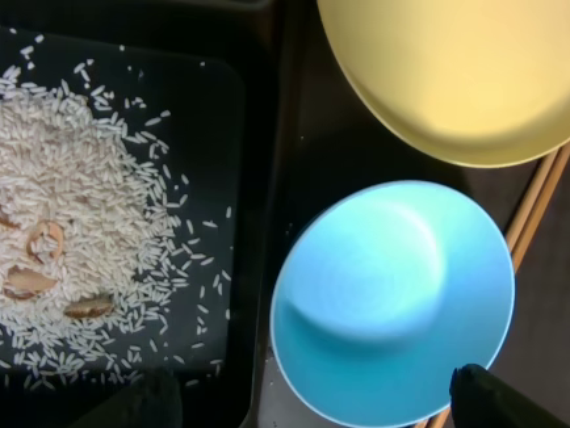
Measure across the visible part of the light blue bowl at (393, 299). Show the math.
Actual span ≈ 12.0 cm
Opposite edges: (297, 394), (485, 212)
Apparent span = sqrt((485 - 297)^2 + (394 - 212)^2) = 262 px
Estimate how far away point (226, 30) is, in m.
0.195
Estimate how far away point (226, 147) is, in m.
0.206
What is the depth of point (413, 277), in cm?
24.3
